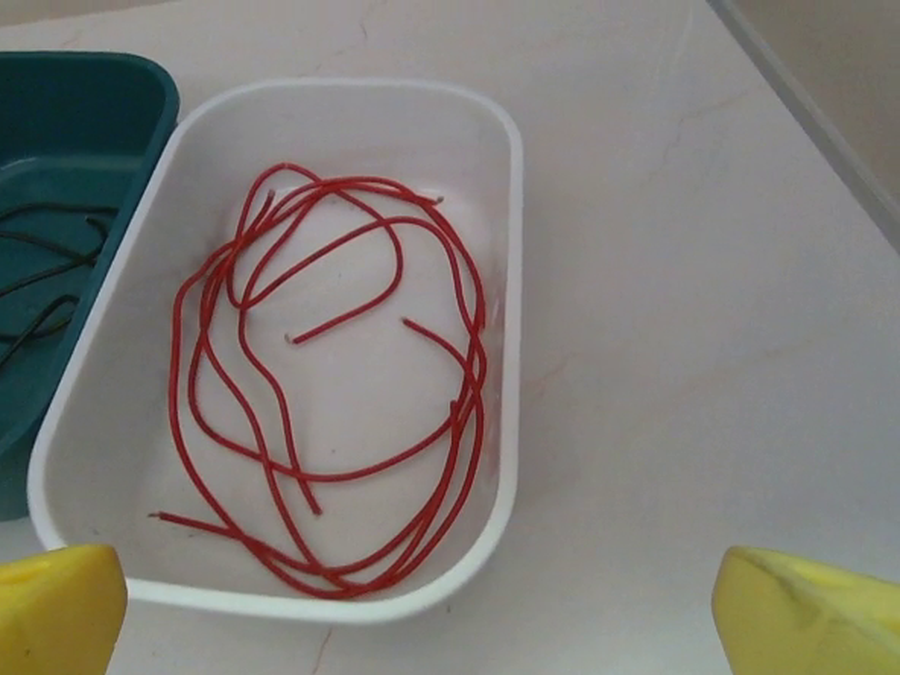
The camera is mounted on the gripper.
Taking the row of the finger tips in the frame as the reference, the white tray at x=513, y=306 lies above it.
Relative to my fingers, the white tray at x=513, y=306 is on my right.
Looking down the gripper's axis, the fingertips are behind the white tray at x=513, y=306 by 14 centimetres.
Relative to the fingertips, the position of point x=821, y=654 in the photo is lower.
